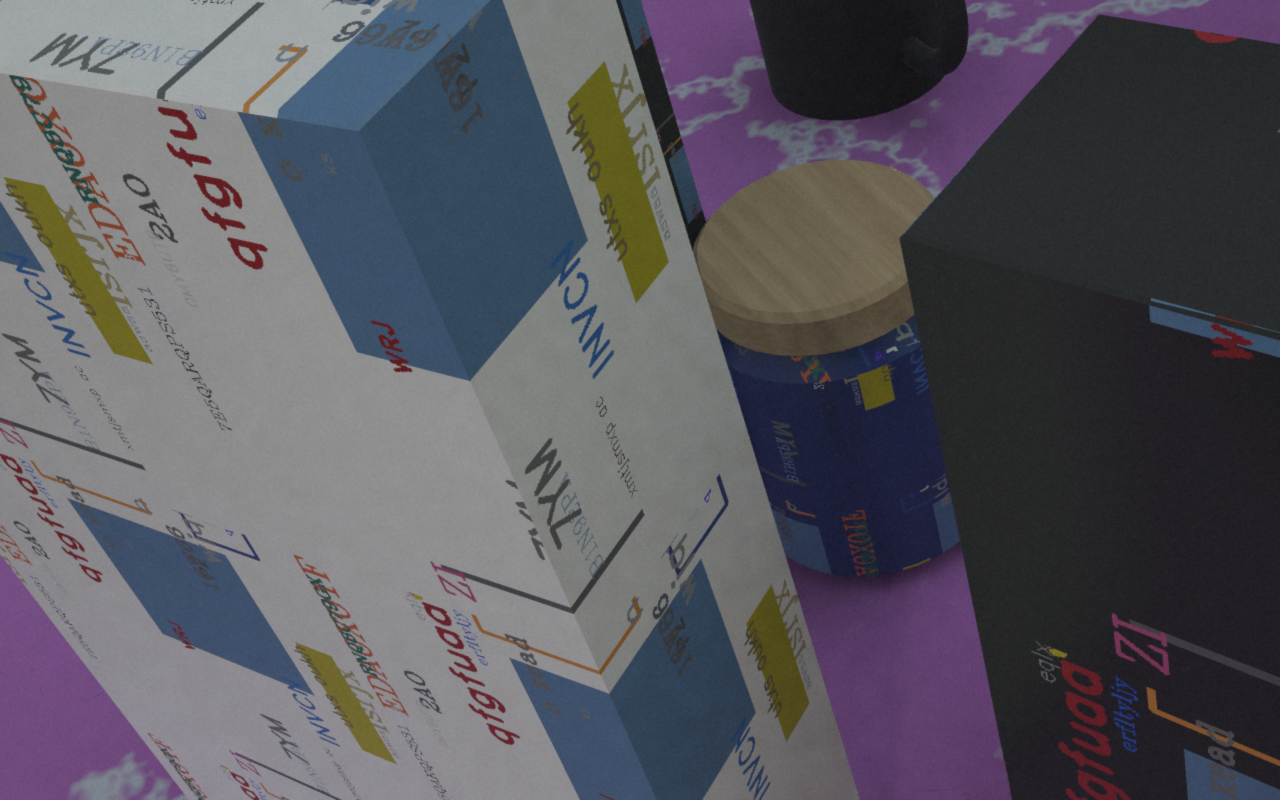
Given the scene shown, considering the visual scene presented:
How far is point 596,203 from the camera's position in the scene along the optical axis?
256 mm

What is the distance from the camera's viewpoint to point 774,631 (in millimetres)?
334

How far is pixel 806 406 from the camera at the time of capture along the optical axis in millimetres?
444

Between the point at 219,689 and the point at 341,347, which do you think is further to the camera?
the point at 219,689

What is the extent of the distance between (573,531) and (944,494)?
22.5 cm

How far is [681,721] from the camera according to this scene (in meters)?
0.311

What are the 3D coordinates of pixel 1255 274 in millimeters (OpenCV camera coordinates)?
(92, -19, 257)

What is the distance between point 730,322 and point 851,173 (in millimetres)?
58

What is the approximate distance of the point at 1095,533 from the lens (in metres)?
0.307

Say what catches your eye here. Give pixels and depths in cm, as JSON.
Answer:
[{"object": "jar", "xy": [831, 363], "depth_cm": 43.6}]

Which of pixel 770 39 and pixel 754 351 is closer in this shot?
pixel 754 351

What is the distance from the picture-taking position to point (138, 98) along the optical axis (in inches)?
9.19

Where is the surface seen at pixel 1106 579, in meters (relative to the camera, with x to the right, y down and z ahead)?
(0.085, 0.033, 0.314)

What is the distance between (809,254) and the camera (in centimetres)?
44.3

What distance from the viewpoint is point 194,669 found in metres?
0.400

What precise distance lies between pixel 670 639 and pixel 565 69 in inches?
4.22

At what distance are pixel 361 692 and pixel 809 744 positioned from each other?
0.306ft

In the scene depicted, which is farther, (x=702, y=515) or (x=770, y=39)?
(x=770, y=39)
